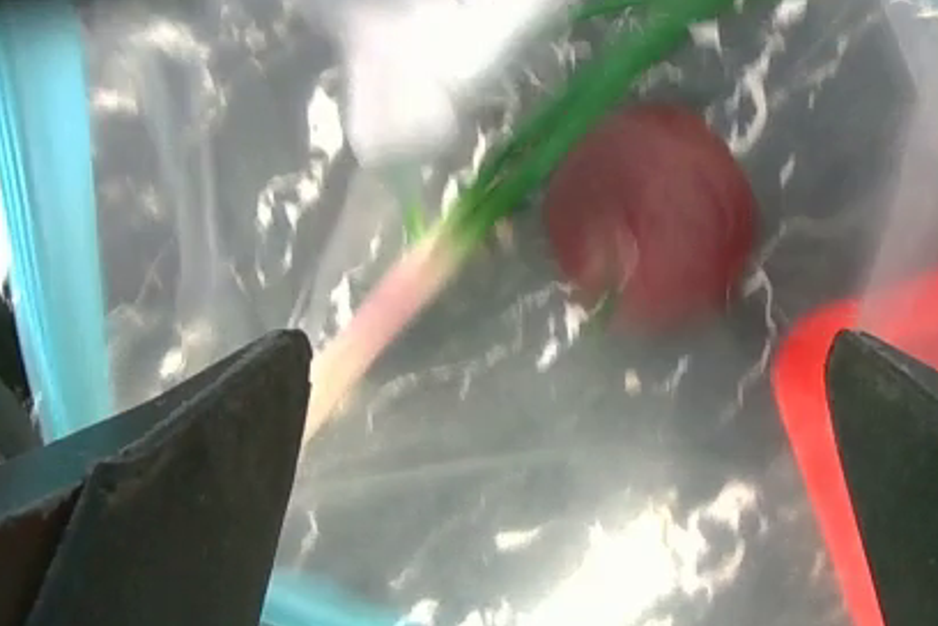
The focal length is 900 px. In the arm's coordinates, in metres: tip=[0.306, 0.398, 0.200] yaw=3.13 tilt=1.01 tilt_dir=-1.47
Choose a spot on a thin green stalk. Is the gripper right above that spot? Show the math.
Thin green stalk: pixel (624, 65)
Going straight down, the gripper lands at: (659, 354)
Gap right in the image: about -0.010 m
Gap up in the image: about 0.108 m
Image right, in the arm's axes = (cos(yaw), sin(yaw)) = (cos(3.13), sin(3.13)) = (-1.000, 0.012)
Image up, in the arm's axes = (-sin(yaw), cos(yaw)) = (-0.012, -1.000)
Move = gap right * image right + gap up * image up = -0.010 * (-1.000, 0.012) + 0.108 * (-0.012, -1.000) = (0.009, -0.108) m
Target = tip + move = (0.306, 0.398) + (0.009, -0.108) = (0.315, 0.290) m
Length of the move = sqrt(0.009^2 + (-0.108)^2) = 0.108 m
Lined up (within 0.02 m)? 0.108 >= 0.02, so no
